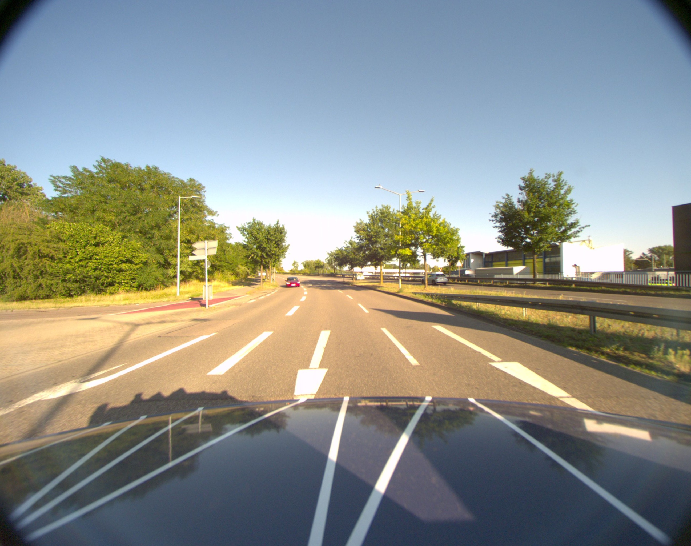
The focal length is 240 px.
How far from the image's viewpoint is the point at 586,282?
16671mm

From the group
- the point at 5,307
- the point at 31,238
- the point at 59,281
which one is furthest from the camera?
the point at 59,281

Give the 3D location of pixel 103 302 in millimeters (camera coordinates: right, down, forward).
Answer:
(-16300, 1794, 16256)

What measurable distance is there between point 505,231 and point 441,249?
9053 mm

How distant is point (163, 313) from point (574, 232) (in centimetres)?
2904

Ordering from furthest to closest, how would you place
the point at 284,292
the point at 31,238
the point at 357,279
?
the point at 357,279 > the point at 284,292 > the point at 31,238

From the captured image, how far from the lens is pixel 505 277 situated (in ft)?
92.5

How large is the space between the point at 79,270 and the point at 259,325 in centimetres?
1840

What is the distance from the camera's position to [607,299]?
42.6 feet

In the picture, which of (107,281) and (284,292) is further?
(284,292)

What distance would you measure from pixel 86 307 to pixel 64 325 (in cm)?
774

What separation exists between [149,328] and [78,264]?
15191 millimetres

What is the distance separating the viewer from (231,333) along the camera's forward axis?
747 cm

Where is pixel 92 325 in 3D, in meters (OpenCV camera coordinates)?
(-9.27, 1.81, 8.84)

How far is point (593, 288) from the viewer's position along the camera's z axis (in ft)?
53.3

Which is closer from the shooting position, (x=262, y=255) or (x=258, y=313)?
(x=258, y=313)

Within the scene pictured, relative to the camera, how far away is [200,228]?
96.9ft

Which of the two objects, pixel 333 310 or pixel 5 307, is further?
pixel 5 307

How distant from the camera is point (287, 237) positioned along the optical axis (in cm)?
3019

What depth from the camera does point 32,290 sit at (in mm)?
15634

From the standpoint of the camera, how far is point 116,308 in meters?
14.6

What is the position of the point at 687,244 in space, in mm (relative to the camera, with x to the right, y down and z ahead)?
(27357, -2474, 19472)

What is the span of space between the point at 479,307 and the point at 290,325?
756cm
